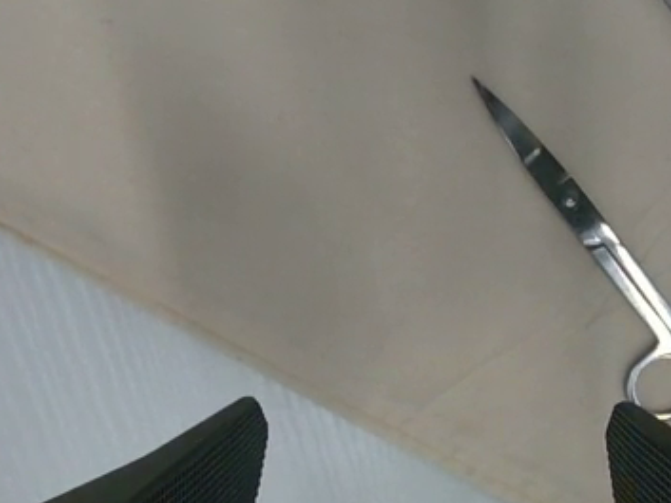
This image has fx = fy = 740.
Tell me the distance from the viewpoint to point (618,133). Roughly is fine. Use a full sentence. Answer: The distance from the camera to point (618,133) is 23 centimeters.
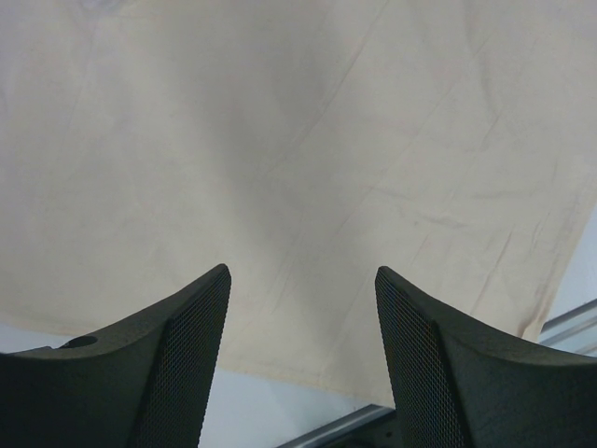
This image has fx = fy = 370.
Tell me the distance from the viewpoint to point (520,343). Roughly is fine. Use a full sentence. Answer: The distance from the camera to point (520,343) is 8 centimeters.
